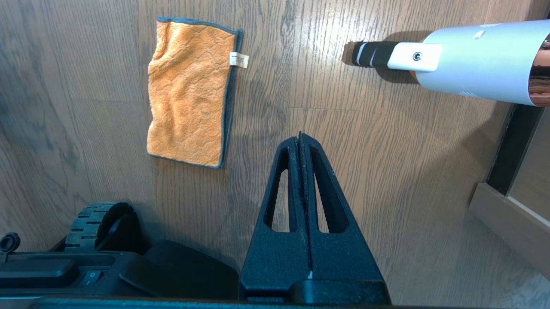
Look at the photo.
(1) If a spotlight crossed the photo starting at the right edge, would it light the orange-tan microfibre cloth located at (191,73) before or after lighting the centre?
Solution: after
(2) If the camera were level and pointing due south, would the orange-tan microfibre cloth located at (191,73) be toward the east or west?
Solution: east
